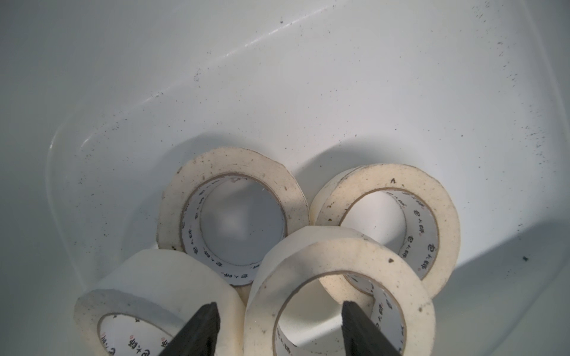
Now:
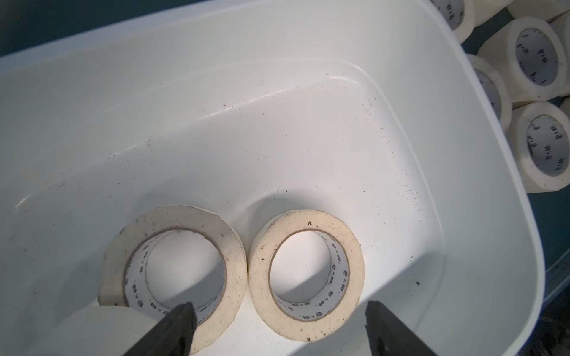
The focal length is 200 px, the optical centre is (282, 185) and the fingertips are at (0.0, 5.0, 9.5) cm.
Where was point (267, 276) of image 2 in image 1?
[334, 241]
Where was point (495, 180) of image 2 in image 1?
out of view
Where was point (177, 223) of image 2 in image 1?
[237, 169]
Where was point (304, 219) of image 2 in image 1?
[386, 175]
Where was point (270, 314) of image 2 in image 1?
[334, 283]
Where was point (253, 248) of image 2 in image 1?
[317, 206]
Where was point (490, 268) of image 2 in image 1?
out of view
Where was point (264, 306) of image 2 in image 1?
[331, 273]
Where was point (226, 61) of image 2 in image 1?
out of view
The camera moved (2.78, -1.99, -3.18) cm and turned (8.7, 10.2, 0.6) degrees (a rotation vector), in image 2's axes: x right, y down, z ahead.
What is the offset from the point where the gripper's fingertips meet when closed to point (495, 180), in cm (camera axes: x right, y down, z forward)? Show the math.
Match in image 1: out of view, so can't triangulate
Depth by eye ≈ 19.1 cm
Right of the camera ≈ 20.5 cm
Down from the camera ≈ -0.5 cm
From the fingertips = (right, down, depth) - fingertips = (20.5, -0.5, 19.1) - (0.0, 5.0, 9.5) = (20.5, -5.5, 9.6) cm
Is that point where the fingertips would close? no
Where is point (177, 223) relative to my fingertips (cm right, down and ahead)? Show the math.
Match in image 1: (237, 169)
Lens distortion: small, but non-square pixels can throw off triangulation
Depth by eye ≈ 16.4 cm
Right of the camera ≈ -8.6 cm
Down from the camera ≈ 2.9 cm
From the fingertips = (right, down, depth) - fingertips = (-8.6, 2.9, 16.4) - (0.0, 5.0, 9.5) = (-8.6, -2.1, 6.9) cm
Is that point where the fingertips would close? no
